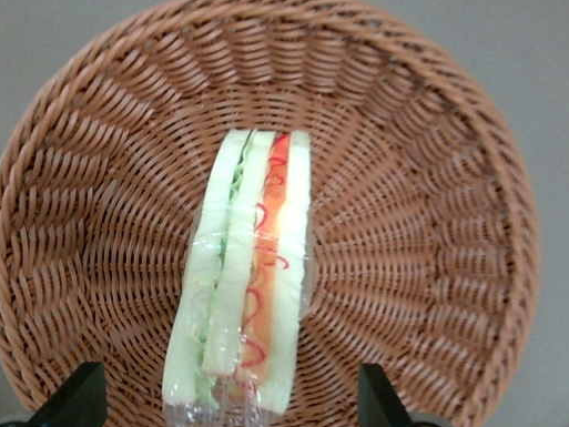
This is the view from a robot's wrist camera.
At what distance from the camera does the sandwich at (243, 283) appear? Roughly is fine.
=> about 17cm
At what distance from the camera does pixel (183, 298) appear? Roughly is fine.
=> about 17cm
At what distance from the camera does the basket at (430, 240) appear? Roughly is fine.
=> about 27cm
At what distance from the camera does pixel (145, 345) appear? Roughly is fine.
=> about 26cm
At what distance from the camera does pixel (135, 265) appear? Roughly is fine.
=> about 26cm
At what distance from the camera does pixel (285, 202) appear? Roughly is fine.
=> about 20cm
